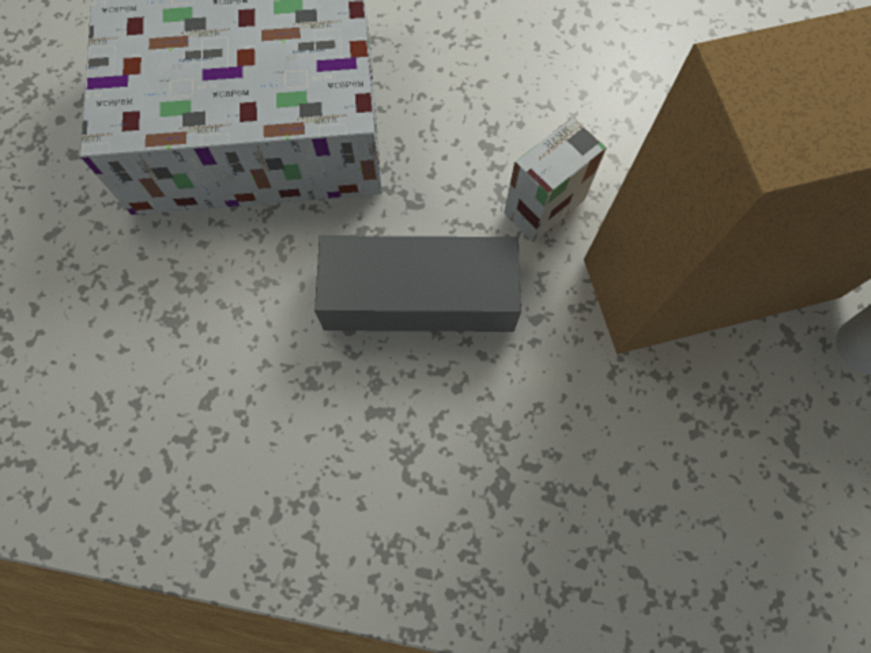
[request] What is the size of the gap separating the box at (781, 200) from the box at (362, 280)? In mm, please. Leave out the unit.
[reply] 57
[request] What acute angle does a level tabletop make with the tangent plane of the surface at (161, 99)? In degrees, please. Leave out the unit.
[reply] 0
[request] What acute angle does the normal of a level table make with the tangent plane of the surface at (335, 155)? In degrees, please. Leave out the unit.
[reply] 0
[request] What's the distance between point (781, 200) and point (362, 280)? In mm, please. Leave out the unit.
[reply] 285
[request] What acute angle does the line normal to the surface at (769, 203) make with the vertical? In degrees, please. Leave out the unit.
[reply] 90
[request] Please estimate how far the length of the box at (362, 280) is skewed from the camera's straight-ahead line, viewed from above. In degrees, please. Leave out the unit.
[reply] 89
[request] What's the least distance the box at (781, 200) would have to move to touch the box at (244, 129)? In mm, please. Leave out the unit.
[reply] 173
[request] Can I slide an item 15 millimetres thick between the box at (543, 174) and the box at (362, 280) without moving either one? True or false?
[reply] true
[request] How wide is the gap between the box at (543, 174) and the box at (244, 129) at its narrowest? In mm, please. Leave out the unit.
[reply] 101
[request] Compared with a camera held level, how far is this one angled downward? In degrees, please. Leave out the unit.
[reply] 72
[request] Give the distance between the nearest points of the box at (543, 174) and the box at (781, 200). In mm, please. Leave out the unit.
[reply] 37
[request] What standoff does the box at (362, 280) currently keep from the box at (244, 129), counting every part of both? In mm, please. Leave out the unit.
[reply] 55
